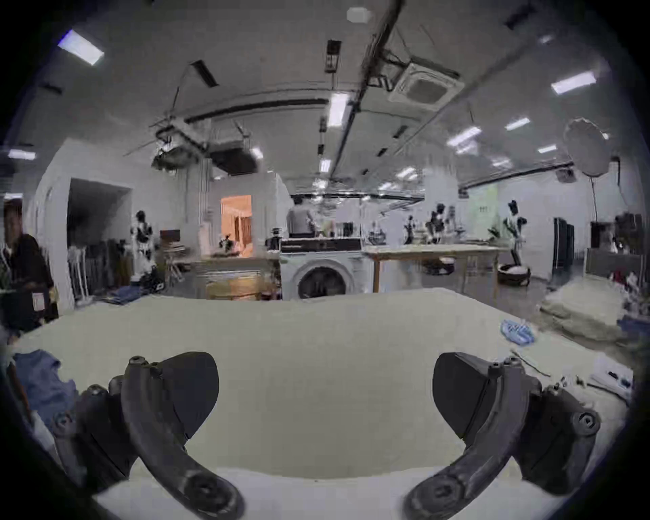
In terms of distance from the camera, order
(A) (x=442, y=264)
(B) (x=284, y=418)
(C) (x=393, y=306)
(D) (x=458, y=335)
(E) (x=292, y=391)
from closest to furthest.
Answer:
(B) (x=284, y=418) < (E) (x=292, y=391) < (D) (x=458, y=335) < (C) (x=393, y=306) < (A) (x=442, y=264)

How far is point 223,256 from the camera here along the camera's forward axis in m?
1.43

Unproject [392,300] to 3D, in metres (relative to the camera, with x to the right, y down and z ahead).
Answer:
(0.305, 0.181, 0.816)

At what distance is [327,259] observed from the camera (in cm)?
132.6

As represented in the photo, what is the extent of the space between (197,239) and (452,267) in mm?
6864

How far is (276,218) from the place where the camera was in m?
6.08

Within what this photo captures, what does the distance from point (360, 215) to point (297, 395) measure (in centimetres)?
779.3

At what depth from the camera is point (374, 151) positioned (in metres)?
7.49

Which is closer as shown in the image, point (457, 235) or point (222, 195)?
point (457, 235)

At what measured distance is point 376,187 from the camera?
772.8cm

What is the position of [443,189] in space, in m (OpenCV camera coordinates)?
(4.038, -2.413, 5.461)

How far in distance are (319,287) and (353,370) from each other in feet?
3.38

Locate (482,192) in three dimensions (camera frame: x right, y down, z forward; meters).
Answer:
(3.961, -1.702, 3.586)

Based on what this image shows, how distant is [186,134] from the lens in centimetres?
292.7

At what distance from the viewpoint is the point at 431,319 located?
0.59m

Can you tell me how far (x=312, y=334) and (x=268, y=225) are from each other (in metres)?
5.93

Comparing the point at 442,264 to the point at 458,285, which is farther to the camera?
the point at 442,264

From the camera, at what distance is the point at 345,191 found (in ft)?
25.77

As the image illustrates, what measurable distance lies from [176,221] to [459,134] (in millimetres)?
8360

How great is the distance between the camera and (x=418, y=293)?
0.89 meters

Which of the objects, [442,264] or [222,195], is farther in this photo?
[222,195]

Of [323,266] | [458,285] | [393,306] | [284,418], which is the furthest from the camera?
[458,285]

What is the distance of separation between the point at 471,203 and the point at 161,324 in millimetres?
6058
